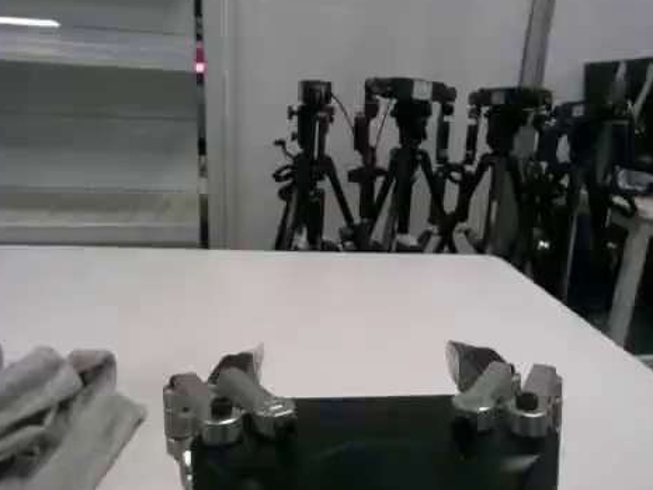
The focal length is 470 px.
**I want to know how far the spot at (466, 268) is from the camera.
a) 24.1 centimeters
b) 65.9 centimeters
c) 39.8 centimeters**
b)

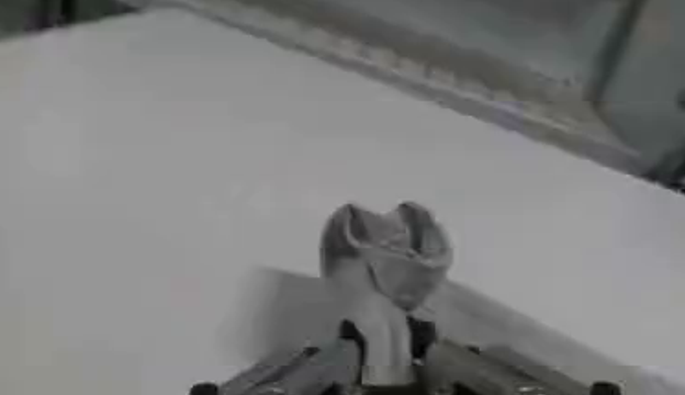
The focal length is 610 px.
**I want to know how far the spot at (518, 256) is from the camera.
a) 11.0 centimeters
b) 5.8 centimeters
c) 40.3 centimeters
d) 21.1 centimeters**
c)

